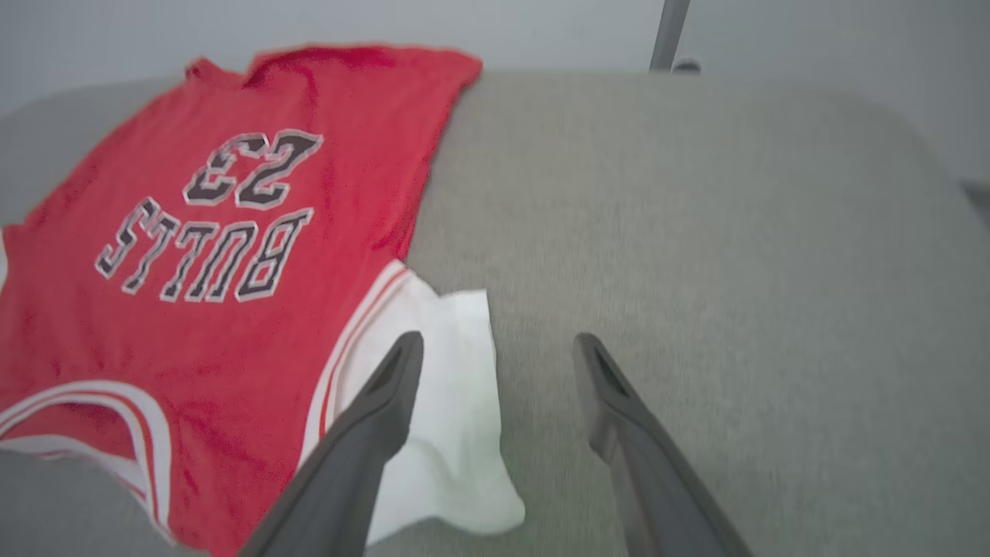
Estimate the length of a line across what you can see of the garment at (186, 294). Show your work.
Physical size: about 39.1 cm
Edge pixels: (89, 456), (334, 48)
Size in pixels = sqrt((334 - 89)^2 + (456 - 48)^2) = 476 px
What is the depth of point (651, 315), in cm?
21.6
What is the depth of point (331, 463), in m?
0.068
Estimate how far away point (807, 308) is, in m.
0.212
